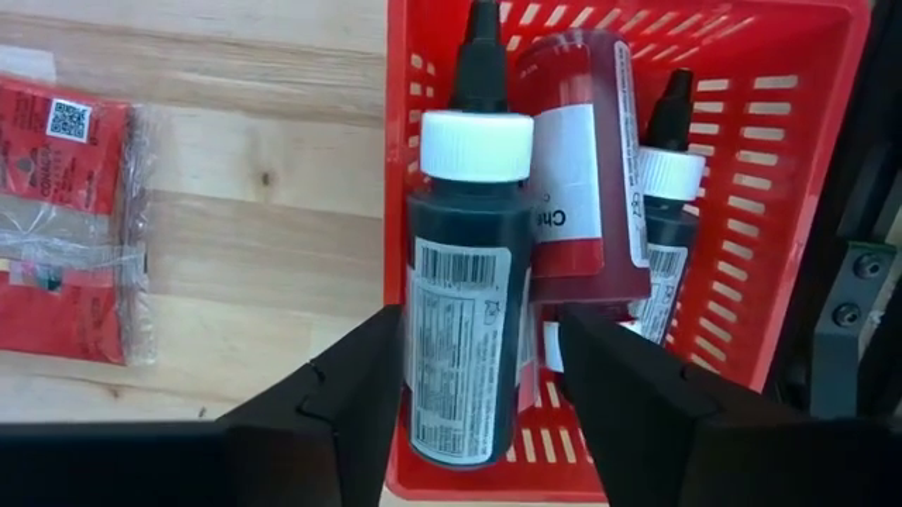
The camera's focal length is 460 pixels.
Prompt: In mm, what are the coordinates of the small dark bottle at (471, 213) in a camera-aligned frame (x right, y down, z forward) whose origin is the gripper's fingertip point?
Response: (-6, -27, -3)

